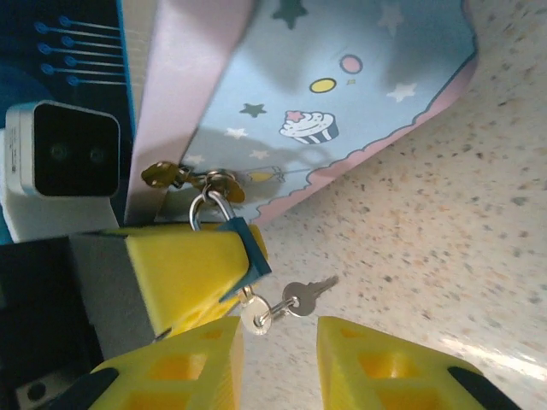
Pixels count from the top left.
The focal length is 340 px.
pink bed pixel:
no pink bed in view
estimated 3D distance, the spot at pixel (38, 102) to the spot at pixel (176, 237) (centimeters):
8.8
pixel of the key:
(254, 313)
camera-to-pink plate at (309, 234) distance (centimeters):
not in this picture
